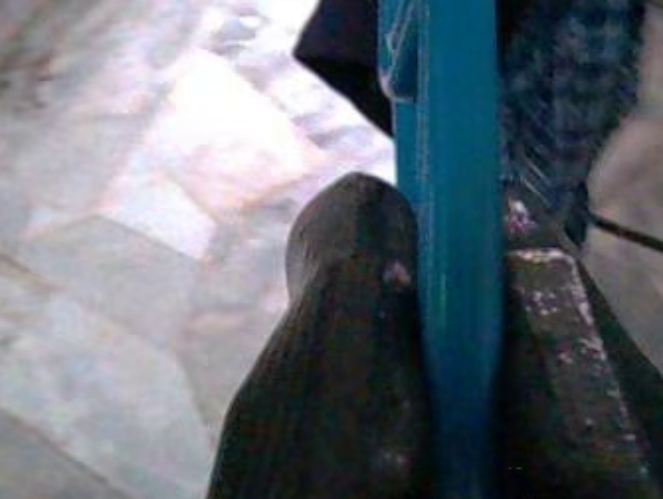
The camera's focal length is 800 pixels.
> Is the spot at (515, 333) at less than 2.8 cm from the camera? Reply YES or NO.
NO
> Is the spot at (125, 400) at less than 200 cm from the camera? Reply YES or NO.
YES
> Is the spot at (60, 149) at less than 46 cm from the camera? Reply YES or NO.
NO
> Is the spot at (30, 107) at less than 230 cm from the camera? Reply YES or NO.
YES
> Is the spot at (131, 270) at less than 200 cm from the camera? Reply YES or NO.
YES
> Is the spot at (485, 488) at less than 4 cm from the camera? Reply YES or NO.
NO
